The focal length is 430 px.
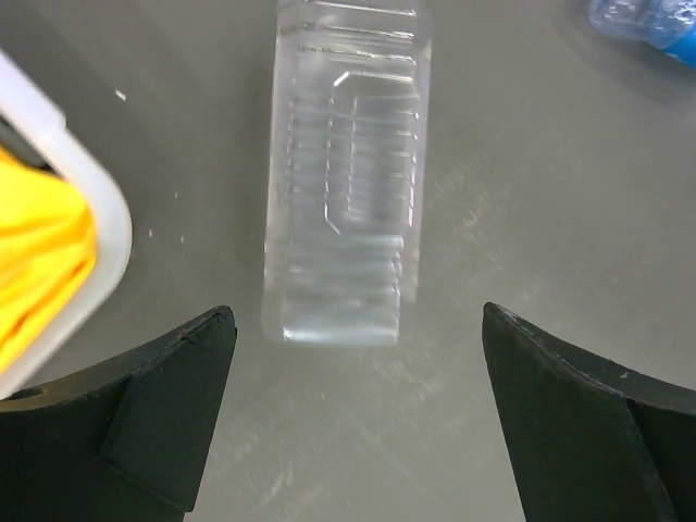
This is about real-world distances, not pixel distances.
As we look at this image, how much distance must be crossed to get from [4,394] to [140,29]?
0.22 m

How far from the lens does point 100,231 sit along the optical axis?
17.1 cm

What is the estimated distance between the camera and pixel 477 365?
0.29 metres

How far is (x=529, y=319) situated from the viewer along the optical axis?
0.29 metres

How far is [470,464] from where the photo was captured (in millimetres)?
297

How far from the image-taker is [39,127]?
16.7 centimetres

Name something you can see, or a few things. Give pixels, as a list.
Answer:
- clear bottle (348, 163)

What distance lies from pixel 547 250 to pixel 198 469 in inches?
10.08

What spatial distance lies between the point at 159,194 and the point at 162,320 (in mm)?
82

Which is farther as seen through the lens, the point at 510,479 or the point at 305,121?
the point at 510,479

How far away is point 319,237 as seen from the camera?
20.5 cm

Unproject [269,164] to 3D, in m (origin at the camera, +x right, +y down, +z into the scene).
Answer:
(-0.054, -0.063, 0.274)

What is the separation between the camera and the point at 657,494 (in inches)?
2.49

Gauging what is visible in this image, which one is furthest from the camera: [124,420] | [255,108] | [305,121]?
[255,108]

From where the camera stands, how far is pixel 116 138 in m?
0.27

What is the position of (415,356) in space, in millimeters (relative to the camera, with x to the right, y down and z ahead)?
(43, 64, 290)

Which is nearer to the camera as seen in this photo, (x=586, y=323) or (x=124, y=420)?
(x=124, y=420)

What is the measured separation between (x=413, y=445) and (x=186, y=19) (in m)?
0.32
